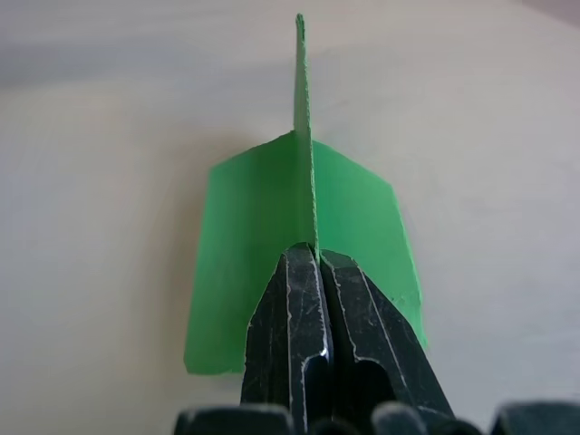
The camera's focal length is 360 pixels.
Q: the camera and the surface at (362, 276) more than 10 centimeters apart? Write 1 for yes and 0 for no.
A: 0
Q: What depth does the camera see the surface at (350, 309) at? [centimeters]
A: approximately 6.6 centimeters
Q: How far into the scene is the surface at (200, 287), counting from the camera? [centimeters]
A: approximately 13.3 centimeters
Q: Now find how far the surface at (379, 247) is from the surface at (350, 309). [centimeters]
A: approximately 7.6 centimeters
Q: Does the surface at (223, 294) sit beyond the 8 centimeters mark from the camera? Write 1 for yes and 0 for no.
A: 1
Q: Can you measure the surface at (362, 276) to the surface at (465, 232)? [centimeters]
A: approximately 8.3 centimeters
